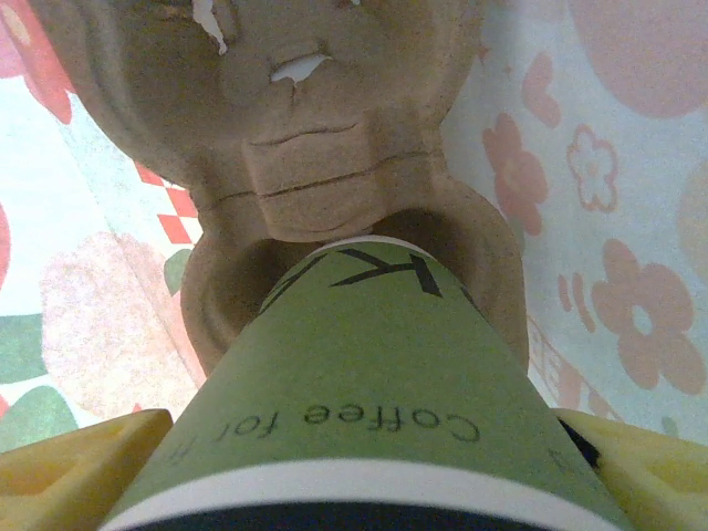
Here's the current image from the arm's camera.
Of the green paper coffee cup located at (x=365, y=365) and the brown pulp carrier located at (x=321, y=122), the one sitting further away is the brown pulp carrier.
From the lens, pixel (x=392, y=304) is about 0.083m away.
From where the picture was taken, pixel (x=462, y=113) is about 0.154m away.
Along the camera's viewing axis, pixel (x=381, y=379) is 0.062m out.
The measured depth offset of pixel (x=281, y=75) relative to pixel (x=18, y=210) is 0.051m.
